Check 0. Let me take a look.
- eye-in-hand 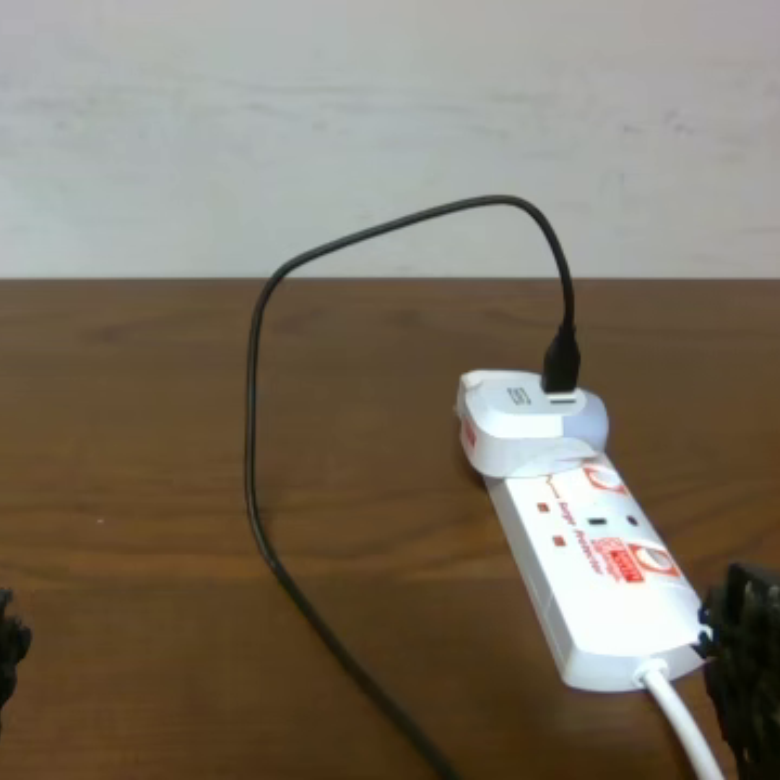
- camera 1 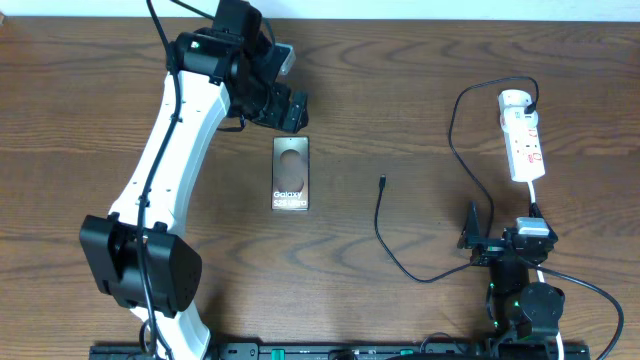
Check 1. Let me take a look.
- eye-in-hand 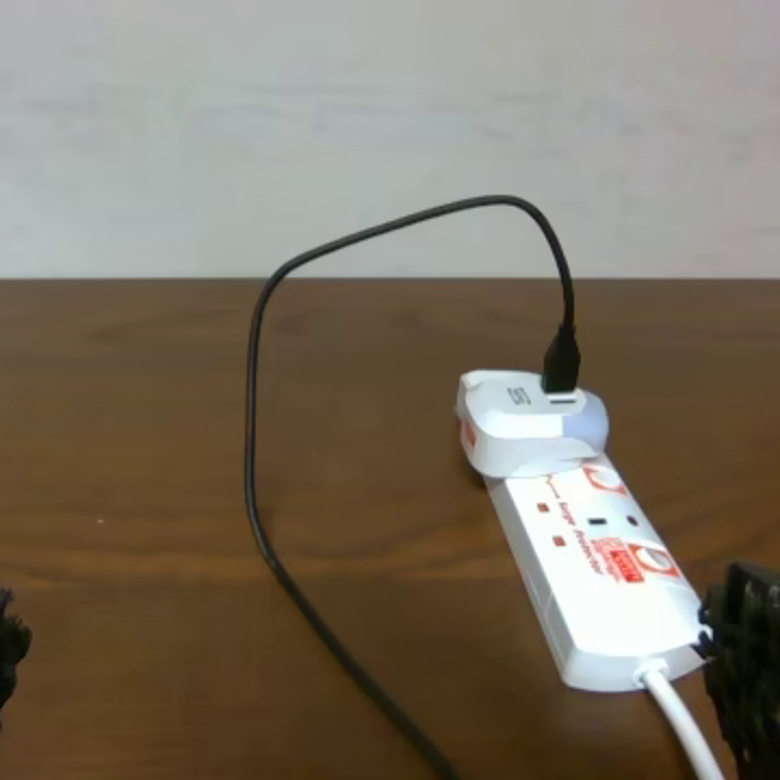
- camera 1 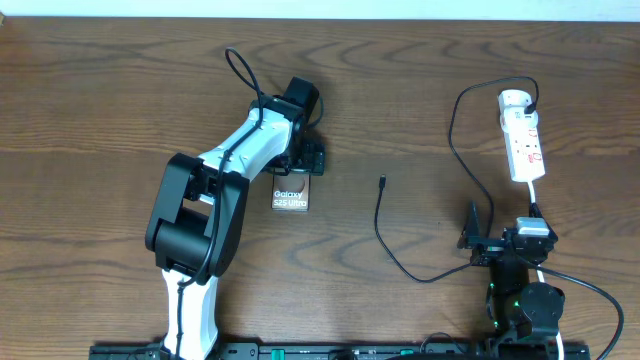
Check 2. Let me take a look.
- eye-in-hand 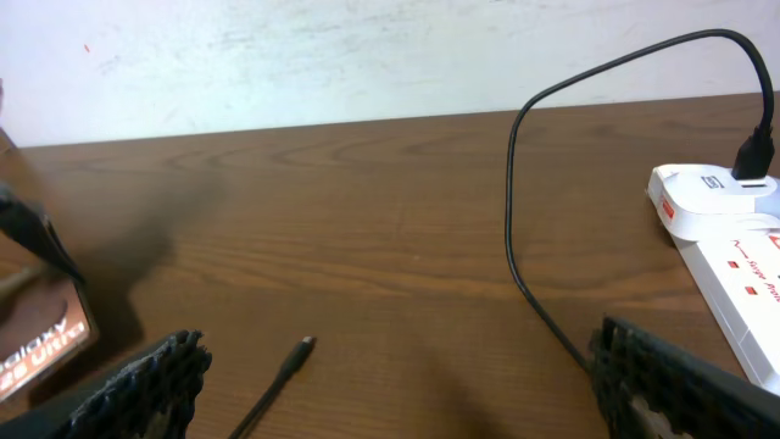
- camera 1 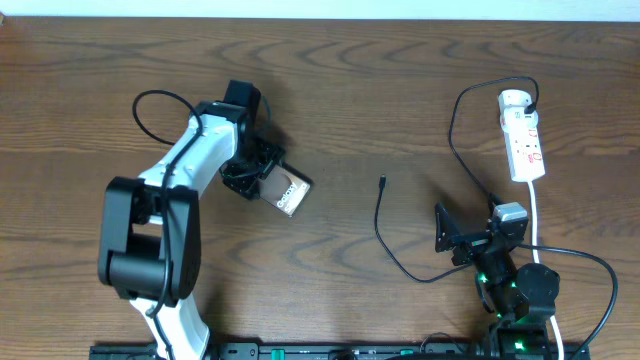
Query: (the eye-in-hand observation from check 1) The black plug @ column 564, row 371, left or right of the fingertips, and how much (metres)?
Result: right 0.109
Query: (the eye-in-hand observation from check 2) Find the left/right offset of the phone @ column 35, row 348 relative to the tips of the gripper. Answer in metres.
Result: left 0.258
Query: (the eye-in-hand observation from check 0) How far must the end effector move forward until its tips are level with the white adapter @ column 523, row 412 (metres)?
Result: 0.231
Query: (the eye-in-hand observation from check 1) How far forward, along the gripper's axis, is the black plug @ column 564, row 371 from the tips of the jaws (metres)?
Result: 0.248
